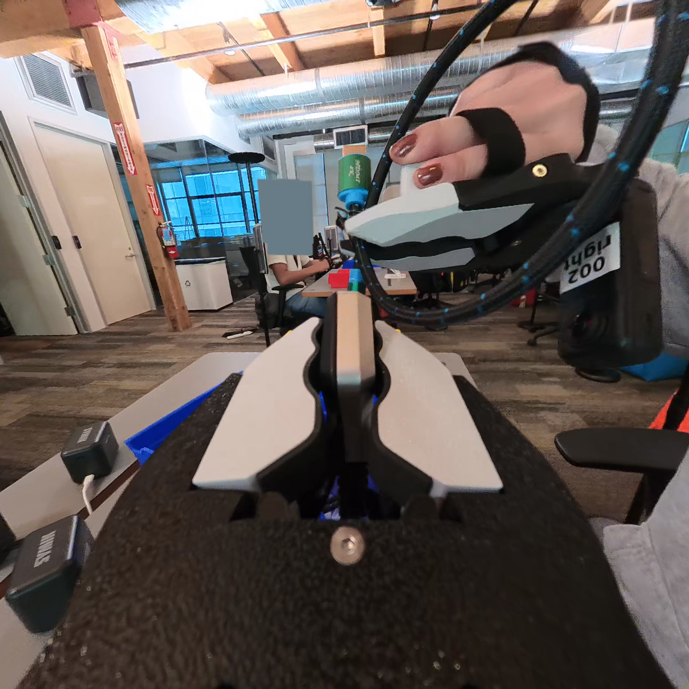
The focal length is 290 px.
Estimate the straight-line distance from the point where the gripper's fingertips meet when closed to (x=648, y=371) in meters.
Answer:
2.747

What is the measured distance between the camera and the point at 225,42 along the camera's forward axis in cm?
370.0

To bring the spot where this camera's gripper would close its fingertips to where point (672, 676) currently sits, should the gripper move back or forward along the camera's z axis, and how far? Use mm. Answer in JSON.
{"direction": "forward", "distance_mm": 64}

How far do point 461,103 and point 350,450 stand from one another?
0.615 ft

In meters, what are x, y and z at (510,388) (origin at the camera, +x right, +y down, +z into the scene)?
(1.120, 0.300, 1.955)

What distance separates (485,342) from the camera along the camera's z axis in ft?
8.978

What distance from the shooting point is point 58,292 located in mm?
3573

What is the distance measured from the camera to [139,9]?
6.720 feet

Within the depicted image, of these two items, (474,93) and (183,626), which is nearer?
(183,626)

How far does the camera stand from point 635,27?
3.332 m

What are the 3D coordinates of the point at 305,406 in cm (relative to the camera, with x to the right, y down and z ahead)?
(-1.1, 1.8, 8.2)

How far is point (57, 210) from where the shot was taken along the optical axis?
3.452 metres

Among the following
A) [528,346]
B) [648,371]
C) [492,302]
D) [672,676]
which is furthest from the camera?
[528,346]

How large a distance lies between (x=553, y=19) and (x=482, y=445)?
5846 mm

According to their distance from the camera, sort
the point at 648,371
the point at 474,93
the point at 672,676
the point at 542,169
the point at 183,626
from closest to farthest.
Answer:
the point at 183,626
the point at 542,169
the point at 474,93
the point at 672,676
the point at 648,371

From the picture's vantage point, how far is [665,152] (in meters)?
4.294

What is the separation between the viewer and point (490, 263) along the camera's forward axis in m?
0.196

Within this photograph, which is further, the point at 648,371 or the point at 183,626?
the point at 648,371

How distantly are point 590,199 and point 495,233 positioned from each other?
0.329 feet

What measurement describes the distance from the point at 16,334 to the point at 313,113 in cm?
529.7

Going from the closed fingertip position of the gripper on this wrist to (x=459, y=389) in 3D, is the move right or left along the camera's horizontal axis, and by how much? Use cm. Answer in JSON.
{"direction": "right", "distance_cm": 3.5}

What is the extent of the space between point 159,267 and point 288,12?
129.60 inches

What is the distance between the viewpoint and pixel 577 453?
1.487ft

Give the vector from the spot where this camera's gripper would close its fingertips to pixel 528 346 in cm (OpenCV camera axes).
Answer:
(165.3, 2.7, 245.5)

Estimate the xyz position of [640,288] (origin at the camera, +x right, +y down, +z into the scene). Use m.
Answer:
(0.156, -0.029, 0.153)

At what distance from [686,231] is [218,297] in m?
4.907
